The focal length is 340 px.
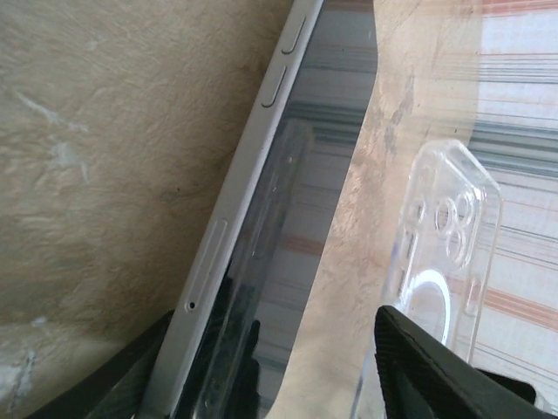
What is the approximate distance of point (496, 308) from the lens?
1.743 feet

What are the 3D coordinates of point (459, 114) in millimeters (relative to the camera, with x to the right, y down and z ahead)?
(222, -112, 408)

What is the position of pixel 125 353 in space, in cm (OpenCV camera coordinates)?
(-3.3, 3.2, 7.5)

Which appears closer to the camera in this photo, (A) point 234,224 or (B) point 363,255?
(A) point 234,224

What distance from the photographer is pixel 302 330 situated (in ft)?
0.578

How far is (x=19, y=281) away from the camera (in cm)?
6.2

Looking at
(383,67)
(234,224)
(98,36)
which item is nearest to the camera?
(98,36)

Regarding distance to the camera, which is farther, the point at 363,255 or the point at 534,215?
the point at 534,215

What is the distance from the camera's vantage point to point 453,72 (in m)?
0.324

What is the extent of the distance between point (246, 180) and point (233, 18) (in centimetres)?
4.2

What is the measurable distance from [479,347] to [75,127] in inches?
24.92

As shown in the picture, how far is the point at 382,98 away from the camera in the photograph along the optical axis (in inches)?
7.39

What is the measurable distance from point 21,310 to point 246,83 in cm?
7.5

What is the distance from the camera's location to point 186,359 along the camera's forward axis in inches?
3.03

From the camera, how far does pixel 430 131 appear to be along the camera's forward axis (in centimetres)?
30.4

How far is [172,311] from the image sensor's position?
0.294 feet

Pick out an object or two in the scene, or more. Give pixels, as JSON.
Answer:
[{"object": "phone", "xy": [305, 157]}]
